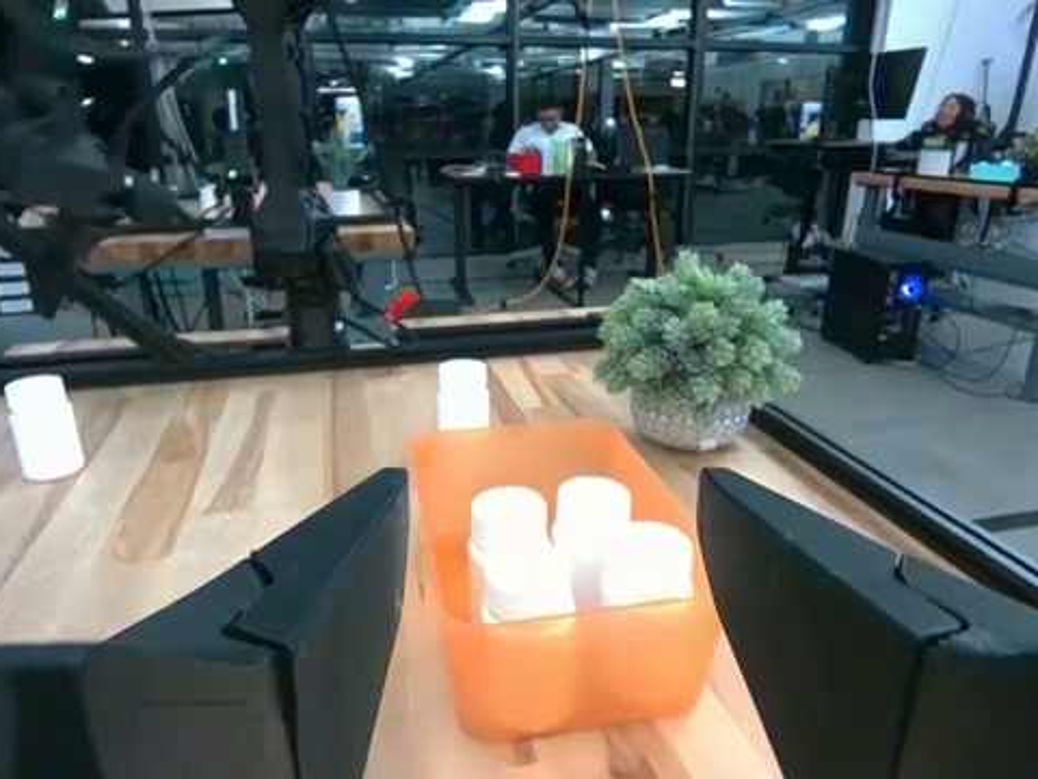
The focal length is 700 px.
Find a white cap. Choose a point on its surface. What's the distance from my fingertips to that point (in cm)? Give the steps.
Where the fingertips would meet: pixel (568, 507), depth ≈ 10.9 cm
White cap: pixel (509, 507), depth ≈ 34.0 cm
Ahead = object depth - fingertip depth = 34.0 - 10.9 = 23.1 cm
Right of the fingertips ≈ -0.6 cm
Down from the fingertips ≈ 3.9 cm
Total distance = √(ahead² + right² + down²) = √(23.1² + (-0.6)² + 3.9²) = 23.4 cm
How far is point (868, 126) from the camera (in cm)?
386.7
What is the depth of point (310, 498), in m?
0.494
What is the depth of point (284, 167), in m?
0.661
